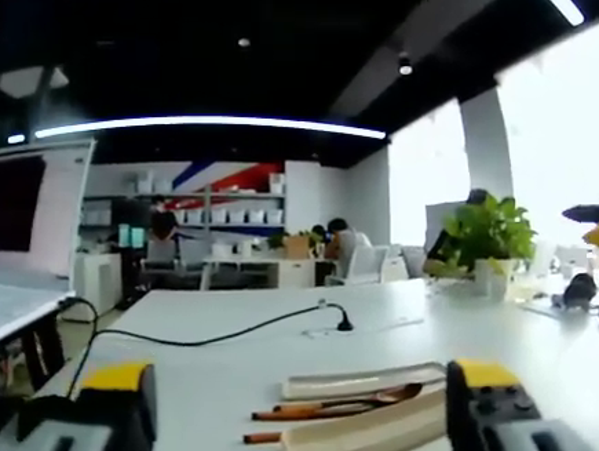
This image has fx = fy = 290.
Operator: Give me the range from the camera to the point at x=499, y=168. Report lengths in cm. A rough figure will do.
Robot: about 235 centimeters
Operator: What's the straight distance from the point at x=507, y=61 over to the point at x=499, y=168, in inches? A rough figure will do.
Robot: about 45 inches
